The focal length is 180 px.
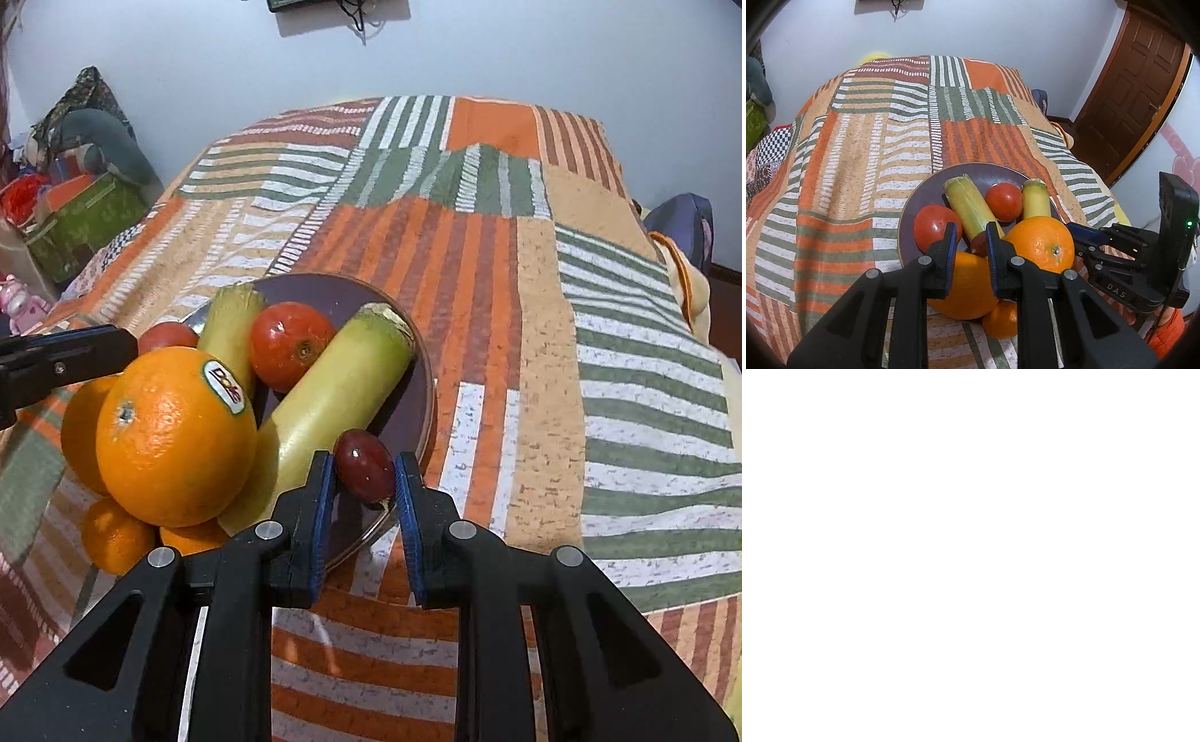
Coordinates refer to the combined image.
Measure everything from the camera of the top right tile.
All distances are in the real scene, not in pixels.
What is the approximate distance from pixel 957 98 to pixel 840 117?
0.792 ft

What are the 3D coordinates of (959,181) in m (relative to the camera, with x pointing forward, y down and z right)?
(0.185, -0.002, -0.016)

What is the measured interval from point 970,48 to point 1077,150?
1.506 metres

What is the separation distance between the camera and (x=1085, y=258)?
131 mm

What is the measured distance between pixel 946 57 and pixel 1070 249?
0.549m

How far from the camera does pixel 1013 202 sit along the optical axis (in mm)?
184

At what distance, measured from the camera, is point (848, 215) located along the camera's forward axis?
0.172m

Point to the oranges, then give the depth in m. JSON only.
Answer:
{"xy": [1039, 244], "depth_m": 0.113}

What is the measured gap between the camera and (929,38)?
782 mm

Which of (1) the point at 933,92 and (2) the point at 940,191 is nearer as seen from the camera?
(2) the point at 940,191

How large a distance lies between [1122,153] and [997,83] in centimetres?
176.5

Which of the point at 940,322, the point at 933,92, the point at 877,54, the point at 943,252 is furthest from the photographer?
the point at 877,54

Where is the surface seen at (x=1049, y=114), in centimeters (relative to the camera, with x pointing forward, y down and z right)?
(176.9, -79.0, 87.0)

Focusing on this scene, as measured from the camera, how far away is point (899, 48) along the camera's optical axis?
0.768 metres

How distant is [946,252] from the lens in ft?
0.279

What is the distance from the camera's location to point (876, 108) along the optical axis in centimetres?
25.8

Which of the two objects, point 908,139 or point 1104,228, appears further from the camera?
point 908,139

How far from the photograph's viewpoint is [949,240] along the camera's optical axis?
96 millimetres
